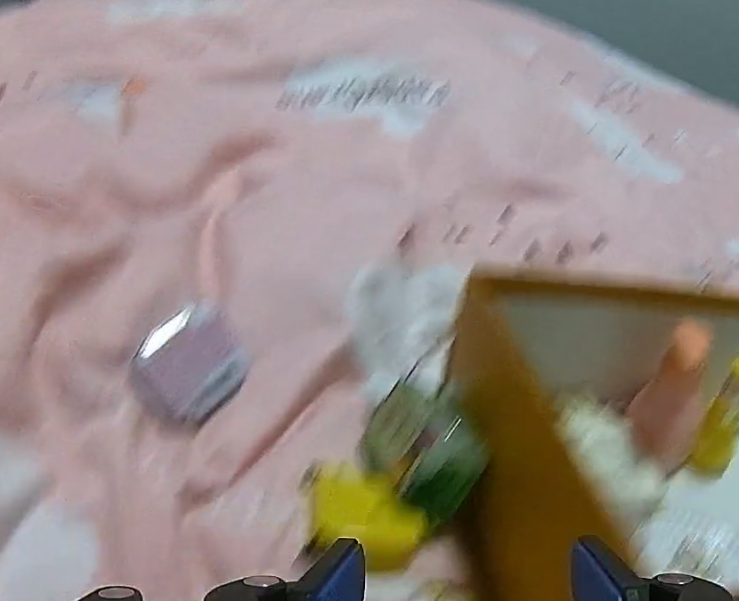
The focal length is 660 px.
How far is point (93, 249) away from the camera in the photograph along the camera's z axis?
33.2cm

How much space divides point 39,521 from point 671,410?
342 mm

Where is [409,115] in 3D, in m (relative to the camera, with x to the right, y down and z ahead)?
(0.036, -0.188, 0.657)

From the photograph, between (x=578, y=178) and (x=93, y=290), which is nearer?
(x=93, y=290)

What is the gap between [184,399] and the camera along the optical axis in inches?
12.71

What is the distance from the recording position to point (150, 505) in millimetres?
271

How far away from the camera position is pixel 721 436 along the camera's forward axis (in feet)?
1.25

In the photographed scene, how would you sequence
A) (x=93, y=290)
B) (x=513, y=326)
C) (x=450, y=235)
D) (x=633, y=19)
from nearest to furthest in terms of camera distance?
1. (x=93, y=290)
2. (x=513, y=326)
3. (x=450, y=235)
4. (x=633, y=19)

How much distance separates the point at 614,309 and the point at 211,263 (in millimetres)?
241

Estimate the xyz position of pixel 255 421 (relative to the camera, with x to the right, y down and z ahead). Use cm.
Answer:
(-6.0, 6.1, 33.6)

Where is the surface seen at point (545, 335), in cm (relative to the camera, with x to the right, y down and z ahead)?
(10.0, 1.9, 37.1)

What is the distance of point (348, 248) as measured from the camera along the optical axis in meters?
0.42

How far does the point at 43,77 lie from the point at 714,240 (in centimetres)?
73.5

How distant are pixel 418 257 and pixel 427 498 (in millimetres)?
192

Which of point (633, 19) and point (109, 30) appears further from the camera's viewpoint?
point (633, 19)

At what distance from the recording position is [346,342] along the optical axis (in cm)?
37.7

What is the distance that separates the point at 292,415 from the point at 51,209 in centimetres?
18.7

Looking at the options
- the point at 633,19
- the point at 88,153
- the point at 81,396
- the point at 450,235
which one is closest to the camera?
the point at 81,396

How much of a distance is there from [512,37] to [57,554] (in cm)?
106.7

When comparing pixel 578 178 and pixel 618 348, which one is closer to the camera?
pixel 618 348

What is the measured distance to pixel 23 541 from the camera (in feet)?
0.77

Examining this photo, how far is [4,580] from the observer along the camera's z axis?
0.22 meters

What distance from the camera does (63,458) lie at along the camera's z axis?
26.7cm
